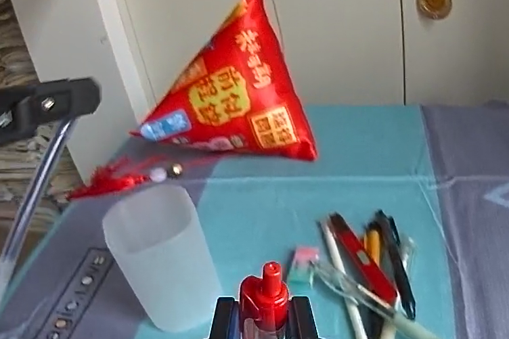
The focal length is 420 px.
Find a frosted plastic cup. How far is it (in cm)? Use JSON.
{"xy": [159, 256], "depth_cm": 26.8}
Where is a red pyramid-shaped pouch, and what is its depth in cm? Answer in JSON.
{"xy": [245, 90], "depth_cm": 43.8}
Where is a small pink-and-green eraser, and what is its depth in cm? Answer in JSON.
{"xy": [304, 262], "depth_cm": 34.2}
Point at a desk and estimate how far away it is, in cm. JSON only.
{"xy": [501, 279], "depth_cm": 29.8}
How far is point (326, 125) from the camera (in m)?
0.530
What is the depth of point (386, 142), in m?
0.478
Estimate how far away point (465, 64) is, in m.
0.663
